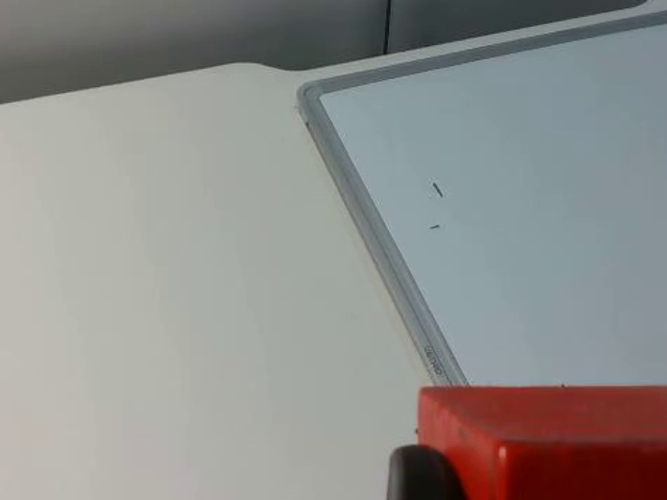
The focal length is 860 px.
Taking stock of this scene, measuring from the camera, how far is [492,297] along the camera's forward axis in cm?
58.9

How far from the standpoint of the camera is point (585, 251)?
0.618 meters

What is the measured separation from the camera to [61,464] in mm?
506

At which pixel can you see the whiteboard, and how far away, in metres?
(557,188), 0.662 metres

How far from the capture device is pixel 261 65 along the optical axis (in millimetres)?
779

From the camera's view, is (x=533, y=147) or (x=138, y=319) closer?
(x=138, y=319)

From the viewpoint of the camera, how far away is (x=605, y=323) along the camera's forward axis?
57.5 centimetres

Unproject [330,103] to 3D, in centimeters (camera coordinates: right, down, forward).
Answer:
(-0.2, -12.4, 73.4)

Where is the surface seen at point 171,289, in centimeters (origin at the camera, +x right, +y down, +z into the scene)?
(-11.3, 2.7, 59.8)

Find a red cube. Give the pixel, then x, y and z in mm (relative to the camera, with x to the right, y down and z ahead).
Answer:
(585, 476), at (29, 26, 101)

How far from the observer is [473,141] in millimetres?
699

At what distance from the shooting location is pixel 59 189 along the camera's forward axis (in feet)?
2.187

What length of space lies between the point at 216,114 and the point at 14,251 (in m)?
0.205

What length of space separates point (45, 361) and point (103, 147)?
0.213 metres

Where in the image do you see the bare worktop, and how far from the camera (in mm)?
[107,330], 573 mm

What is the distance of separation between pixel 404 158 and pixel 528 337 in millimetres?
189

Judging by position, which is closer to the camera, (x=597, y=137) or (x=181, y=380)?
(x=181, y=380)

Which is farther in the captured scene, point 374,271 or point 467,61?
point 467,61

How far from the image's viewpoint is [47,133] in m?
0.712

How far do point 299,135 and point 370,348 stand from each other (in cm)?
22.2
